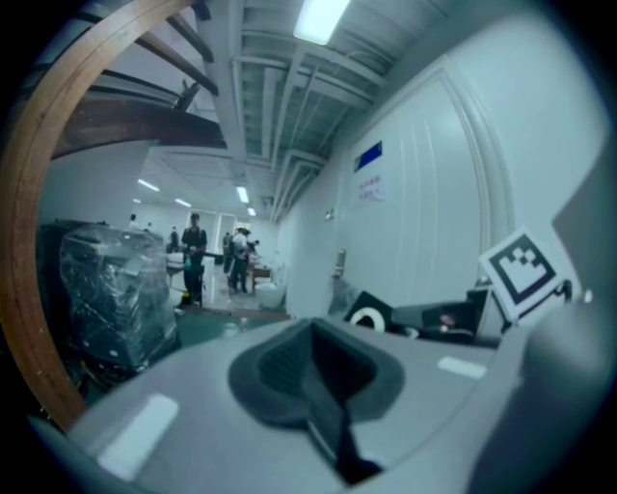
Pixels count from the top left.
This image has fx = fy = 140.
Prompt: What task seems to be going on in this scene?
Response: No clear task can be made out, though a few people are standing around in the background of a workroom.

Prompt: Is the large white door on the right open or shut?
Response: It looks shut.

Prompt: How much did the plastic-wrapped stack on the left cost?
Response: Can't tell from the photo.

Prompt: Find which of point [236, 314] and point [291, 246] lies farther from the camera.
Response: Point [291, 246] is further.

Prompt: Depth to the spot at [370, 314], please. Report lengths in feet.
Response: The spot at [370, 314] sits about 0.7 ft away.

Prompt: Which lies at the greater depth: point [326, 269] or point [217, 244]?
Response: I think point [217, 244].

